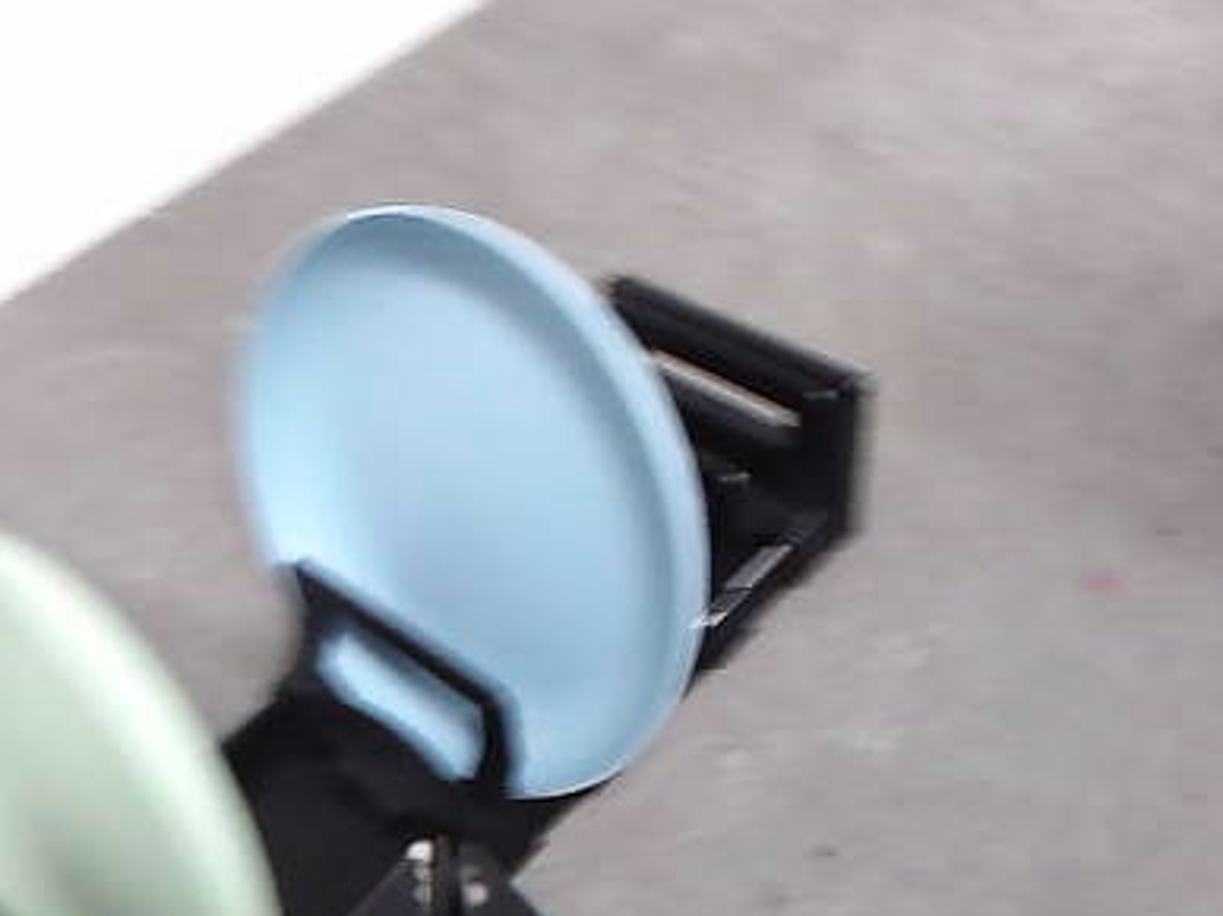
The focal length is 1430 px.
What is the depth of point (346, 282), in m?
0.47
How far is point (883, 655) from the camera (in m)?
0.53
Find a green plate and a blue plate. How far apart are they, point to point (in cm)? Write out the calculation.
Green plate: pixel (48, 769), depth ≈ 44.7 cm
Blue plate: pixel (462, 437), depth ≈ 47.6 cm
Gap across the image ≈ 16.8 cm
Depth gap = 47.6 - 44.7 = 2.9 cm
Straight-line distance = sqrt(gap across the image^2 + depth gap^2) = sqrt(16.8^2 + 2.9^2) = 17.0 cm
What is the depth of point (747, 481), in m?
0.54
